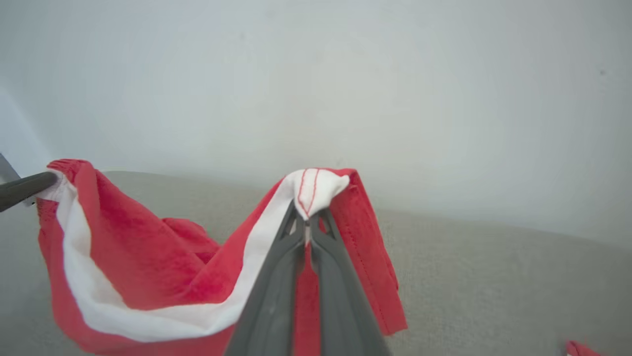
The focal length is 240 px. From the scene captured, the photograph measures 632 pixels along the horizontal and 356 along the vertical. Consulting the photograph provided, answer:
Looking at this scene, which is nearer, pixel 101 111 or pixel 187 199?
pixel 187 199

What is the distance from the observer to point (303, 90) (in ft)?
1.531

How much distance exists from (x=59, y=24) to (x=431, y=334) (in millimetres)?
997

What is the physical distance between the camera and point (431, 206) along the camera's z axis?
0.508m

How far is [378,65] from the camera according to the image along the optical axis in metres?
0.406

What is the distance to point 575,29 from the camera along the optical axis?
0.305m

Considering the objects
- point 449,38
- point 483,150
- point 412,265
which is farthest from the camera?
point 483,150

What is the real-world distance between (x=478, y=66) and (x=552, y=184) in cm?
25.4

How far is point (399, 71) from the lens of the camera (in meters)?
0.401

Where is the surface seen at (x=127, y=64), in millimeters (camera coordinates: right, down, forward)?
(-451, -315, 560)

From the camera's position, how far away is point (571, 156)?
38.4 centimetres

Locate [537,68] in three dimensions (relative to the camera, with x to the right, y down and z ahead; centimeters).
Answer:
(32.9, -18.9, 34.2)

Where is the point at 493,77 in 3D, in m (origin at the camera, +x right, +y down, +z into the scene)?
(0.275, -0.184, 0.365)

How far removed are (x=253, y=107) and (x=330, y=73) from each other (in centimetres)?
18.3

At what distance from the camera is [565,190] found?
412mm

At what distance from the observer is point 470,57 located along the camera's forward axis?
14.24 inches

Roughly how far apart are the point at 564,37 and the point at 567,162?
19.8 centimetres

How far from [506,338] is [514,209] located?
1.078 feet

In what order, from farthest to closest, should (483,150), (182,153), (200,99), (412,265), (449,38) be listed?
(182,153), (200,99), (483,150), (449,38), (412,265)

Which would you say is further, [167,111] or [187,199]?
[167,111]

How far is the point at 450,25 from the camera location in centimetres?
34.9

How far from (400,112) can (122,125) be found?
2.443 ft
